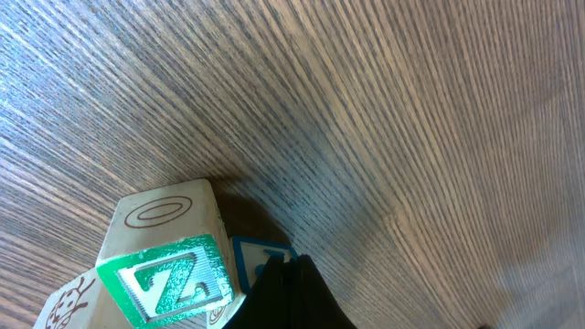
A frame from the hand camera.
If the pale whitish block at pixel (x=79, y=307) slid straight toward the gripper, which way would it move across this image, left or right? -> Right
To place a caption next to the pale whitish block at pixel (x=79, y=307) outside the gap between the pale whitish block at pixel (x=79, y=307) and the gripper, should it sit to the left or right of the pale whitish block at pixel (x=79, y=307)? -> Left
